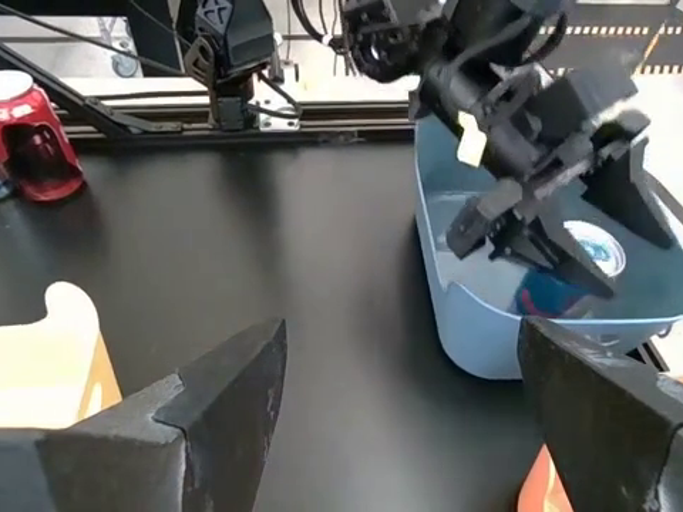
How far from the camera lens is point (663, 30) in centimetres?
316.4

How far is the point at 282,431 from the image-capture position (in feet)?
1.189

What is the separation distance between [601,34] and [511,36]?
334.8 centimetres

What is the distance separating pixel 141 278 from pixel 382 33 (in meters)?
0.313

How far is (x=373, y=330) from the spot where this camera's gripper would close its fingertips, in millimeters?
324

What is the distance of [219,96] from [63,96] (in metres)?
0.171

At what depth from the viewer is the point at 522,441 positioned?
364 mm

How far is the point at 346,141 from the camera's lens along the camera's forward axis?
0.622 m

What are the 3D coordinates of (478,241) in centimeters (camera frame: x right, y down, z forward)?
(8.7, -0.9, 28.9)

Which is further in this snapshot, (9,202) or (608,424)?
(9,202)

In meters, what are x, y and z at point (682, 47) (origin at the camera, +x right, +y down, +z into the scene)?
(2.270, -1.389, 2.983)

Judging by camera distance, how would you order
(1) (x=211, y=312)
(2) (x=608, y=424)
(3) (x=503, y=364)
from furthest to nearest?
(1) (x=211, y=312) → (3) (x=503, y=364) → (2) (x=608, y=424)

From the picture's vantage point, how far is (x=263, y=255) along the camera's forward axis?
18.99 inches

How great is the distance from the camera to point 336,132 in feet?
2.022

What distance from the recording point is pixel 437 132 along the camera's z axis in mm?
488

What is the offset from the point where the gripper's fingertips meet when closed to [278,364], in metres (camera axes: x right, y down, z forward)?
(-0.028, 0.004, -0.011)

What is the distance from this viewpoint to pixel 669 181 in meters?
2.013

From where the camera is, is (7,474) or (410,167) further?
(410,167)

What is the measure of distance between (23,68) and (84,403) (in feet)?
1.398

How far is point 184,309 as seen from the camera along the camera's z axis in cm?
43.3

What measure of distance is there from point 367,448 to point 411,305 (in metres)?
0.145

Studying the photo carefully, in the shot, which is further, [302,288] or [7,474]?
[302,288]

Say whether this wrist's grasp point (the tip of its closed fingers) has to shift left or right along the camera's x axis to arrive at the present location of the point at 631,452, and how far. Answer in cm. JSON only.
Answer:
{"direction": "right", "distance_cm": 2.8}

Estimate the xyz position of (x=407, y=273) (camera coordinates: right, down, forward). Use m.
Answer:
(0.068, 0.018, 0.475)

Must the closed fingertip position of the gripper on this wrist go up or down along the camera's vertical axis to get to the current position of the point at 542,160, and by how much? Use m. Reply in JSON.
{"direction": "up", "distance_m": 0.083}

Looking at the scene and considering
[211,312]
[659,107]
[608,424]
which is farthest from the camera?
[659,107]
